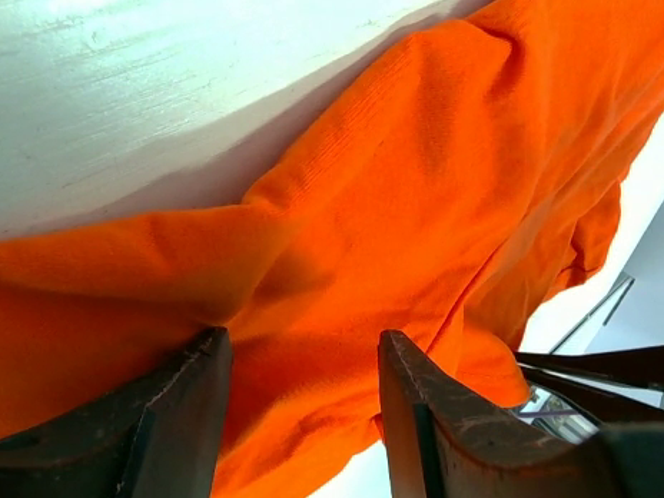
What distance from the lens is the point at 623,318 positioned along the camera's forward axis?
0.732 meters

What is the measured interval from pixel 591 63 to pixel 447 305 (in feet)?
0.304

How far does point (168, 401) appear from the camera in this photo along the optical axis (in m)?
0.095

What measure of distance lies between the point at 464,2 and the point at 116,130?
0.097 m

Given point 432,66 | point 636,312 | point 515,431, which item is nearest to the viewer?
point 515,431

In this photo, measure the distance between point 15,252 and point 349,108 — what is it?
0.245 ft

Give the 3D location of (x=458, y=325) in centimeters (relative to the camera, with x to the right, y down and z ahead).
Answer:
(4.9, 3.0, 21.9)

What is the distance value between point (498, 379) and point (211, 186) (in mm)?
192

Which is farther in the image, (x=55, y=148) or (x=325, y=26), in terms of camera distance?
(x=325, y=26)

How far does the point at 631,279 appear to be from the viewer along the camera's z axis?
690mm

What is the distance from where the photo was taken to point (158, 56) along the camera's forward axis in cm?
9.5

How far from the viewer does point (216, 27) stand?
100 mm

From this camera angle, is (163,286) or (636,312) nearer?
(163,286)

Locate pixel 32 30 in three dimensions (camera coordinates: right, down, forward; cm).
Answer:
(-4.2, -3.1, 7.9)

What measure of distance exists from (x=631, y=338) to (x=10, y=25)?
2.646 feet

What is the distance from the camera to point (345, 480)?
0.321 m

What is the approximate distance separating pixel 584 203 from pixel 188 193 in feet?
0.766

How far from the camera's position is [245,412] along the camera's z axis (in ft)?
0.505

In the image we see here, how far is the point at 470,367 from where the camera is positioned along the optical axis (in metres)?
0.256

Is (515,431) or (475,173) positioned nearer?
(515,431)

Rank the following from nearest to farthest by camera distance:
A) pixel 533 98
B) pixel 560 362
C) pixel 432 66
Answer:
pixel 432 66 → pixel 533 98 → pixel 560 362

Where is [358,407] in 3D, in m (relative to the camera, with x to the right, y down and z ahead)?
(0.010, 0.057, 0.200)

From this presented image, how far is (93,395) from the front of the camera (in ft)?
0.392
